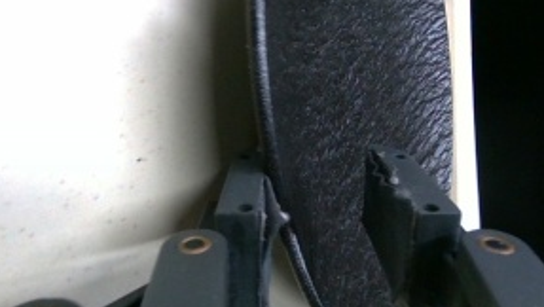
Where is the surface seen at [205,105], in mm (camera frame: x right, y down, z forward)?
(-17, -12, 107)

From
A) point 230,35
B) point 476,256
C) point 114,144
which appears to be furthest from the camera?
point 230,35

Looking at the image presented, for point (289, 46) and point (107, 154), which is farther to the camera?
point (289, 46)

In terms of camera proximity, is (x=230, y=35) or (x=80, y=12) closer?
(x=80, y=12)

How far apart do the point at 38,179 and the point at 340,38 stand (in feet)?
0.38

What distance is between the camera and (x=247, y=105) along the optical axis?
0.10 meters

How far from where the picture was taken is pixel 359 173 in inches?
6.25

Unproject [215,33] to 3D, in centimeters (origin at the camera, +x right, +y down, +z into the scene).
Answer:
(-1.5, -3.2, 11.0)

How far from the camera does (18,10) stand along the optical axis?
70mm

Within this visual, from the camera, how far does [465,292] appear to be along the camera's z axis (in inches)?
2.57

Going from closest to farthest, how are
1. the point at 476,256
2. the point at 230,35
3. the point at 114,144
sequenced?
the point at 476,256, the point at 114,144, the point at 230,35

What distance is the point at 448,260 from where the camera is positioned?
72 mm

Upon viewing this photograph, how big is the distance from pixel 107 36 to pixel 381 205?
6.8 centimetres

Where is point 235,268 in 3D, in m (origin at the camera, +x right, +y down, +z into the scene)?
(-0.006, 0.021, 0.075)

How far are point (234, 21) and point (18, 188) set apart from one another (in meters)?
0.07

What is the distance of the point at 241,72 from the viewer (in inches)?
3.96

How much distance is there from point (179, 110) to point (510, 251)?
75 millimetres

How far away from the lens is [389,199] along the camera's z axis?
0.09m

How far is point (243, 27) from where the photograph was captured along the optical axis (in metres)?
0.10

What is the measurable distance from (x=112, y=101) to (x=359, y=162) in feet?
0.33

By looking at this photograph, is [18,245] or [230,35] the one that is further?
[230,35]

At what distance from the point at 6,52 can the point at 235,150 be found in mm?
48

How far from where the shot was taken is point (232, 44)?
10.9 cm
